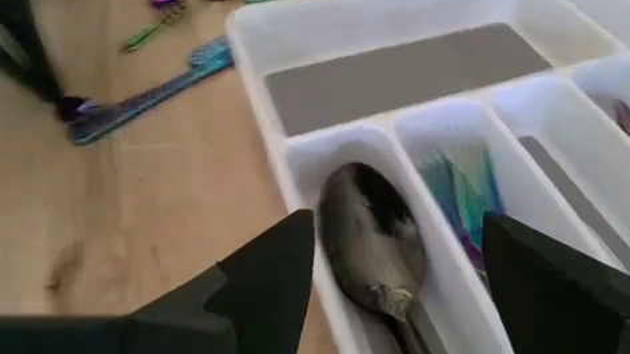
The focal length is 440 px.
Q: Determine the displacement, expressed in the gripper frame, that brings the fingertips to the spoon @ (370,245).
a) 6 mm to the left / 51 mm up / 75 mm forward
b) 6 mm to the left / 51 mm down / 75 mm forward
A: b)
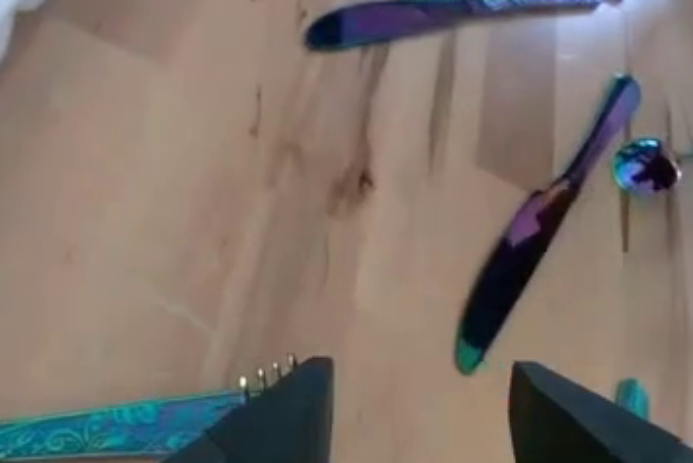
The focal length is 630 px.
Q: Determine the displacement, expressed in the gripper frame, that brings the fingertips to the fork @ (28,442).
a) 100 mm to the right / 41 mm up / 45 mm forward
b) 100 mm to the right / 41 mm down / 45 mm forward
c) 100 mm to the left / 41 mm down / 45 mm forward
d) 100 mm to the left / 41 mm up / 45 mm forward
A: c)
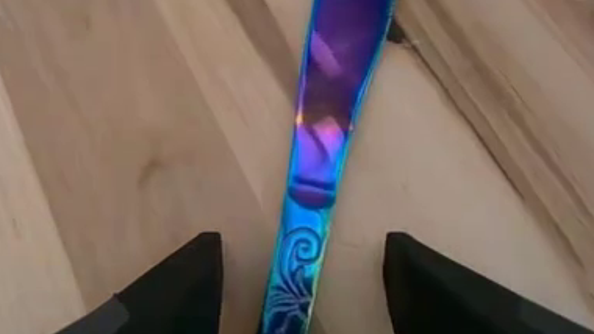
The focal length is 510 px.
Q: Determine the displacement, expressed in the gripper frame, that brings the fingertips to the iridescent blue-purple knife @ (341,31).
a) 9 mm to the right / 44 mm down / 30 mm forward
b) 9 mm to the right / 44 mm up / 30 mm forward
A: b)
